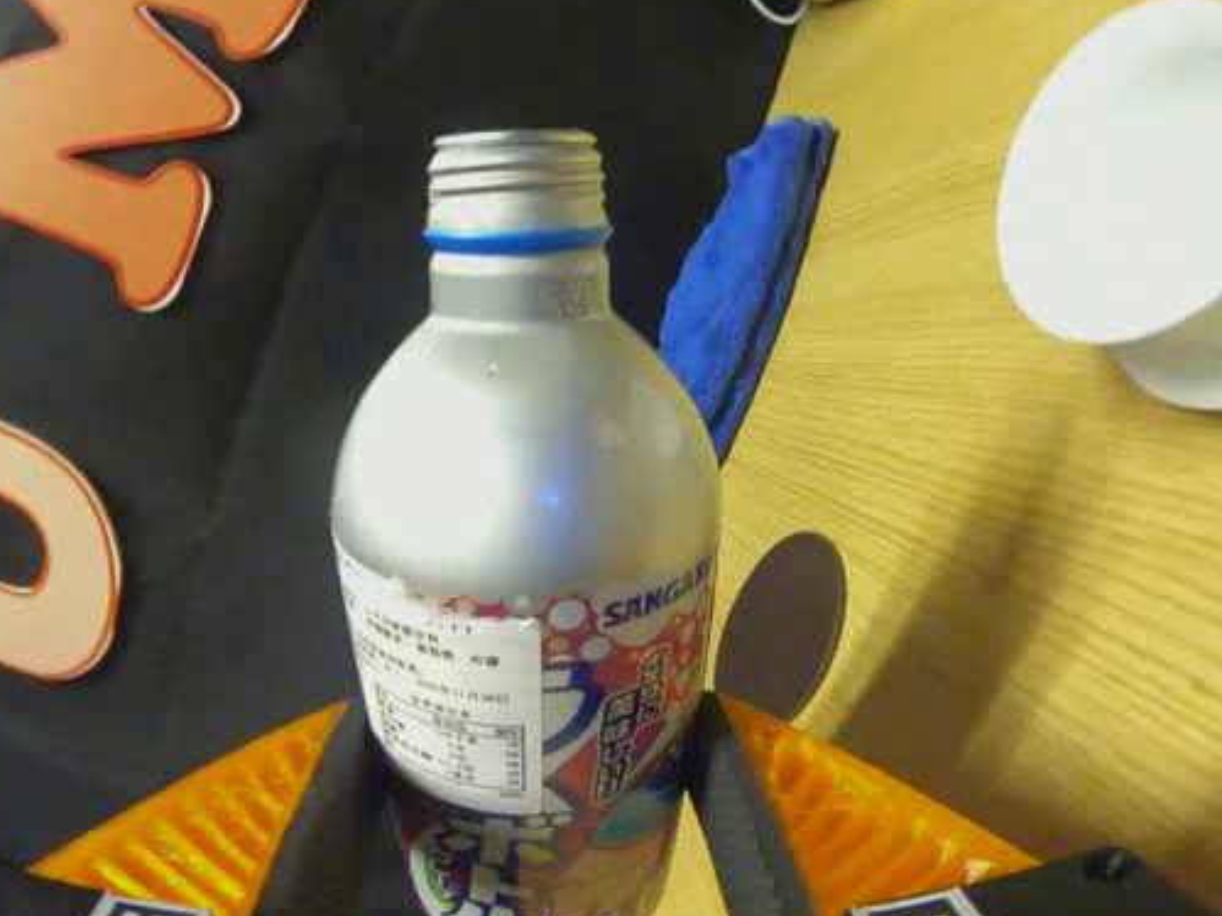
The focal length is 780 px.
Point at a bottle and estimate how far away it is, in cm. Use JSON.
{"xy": [525, 469], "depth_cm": 9.3}
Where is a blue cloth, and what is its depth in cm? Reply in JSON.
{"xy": [743, 265], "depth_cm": 42.4}
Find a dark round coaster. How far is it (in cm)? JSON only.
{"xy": [784, 615], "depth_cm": 26.6}
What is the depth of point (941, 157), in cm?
28.9
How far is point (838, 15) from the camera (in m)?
0.486
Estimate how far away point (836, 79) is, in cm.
45.5
